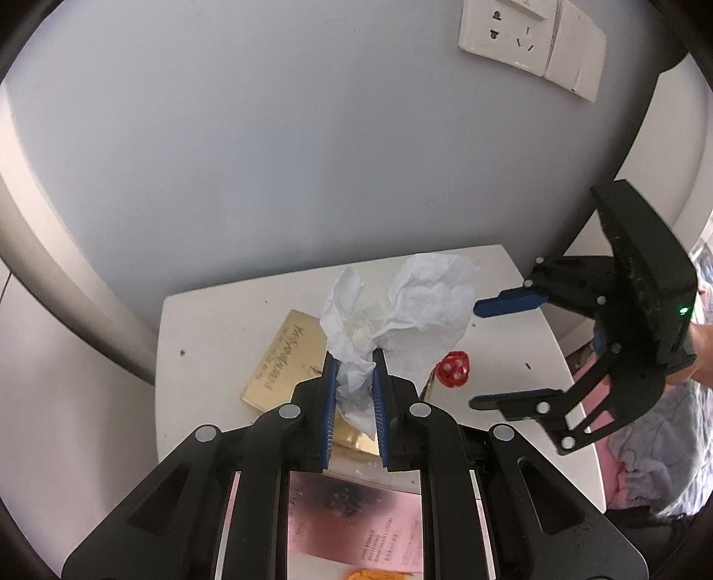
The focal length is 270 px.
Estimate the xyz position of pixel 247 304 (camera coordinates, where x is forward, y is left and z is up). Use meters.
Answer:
(0.221, 0.090, -0.012)

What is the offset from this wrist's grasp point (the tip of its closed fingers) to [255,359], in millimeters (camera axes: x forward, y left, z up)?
(67, 75, -19)

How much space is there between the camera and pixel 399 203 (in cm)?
21.1

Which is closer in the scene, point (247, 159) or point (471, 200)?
point (247, 159)

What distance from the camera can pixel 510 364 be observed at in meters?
0.198

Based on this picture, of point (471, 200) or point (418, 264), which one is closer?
point (418, 264)

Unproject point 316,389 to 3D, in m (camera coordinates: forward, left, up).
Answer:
(0.091, 0.013, -0.035)

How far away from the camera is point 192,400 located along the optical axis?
6.91 inches

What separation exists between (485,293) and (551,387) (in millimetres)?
113

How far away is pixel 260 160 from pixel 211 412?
18.2 centimetres

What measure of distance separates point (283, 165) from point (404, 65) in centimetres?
10.1

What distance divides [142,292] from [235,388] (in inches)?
5.17

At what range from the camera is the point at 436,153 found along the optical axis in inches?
6.97

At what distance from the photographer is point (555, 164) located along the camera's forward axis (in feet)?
0.645

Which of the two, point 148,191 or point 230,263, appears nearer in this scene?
point 148,191

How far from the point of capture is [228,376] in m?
0.187

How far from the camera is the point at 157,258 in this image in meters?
0.183

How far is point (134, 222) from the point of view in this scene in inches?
5.93

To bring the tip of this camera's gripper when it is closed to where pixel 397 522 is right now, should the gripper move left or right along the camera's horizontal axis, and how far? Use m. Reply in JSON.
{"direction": "right", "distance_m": 0.032}

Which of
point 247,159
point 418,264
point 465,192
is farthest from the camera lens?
point 465,192

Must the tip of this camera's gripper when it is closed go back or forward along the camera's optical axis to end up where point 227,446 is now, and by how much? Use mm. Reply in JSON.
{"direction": "back", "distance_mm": 68}

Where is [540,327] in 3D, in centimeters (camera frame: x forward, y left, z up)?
(22.1, -18.4, -3.7)

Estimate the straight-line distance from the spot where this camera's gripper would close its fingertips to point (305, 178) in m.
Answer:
0.122

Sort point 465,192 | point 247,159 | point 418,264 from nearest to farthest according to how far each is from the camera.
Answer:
point 418,264 < point 247,159 < point 465,192

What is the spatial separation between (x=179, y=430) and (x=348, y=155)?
0.786 feet

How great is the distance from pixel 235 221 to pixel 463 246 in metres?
0.224

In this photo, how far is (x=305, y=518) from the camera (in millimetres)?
139
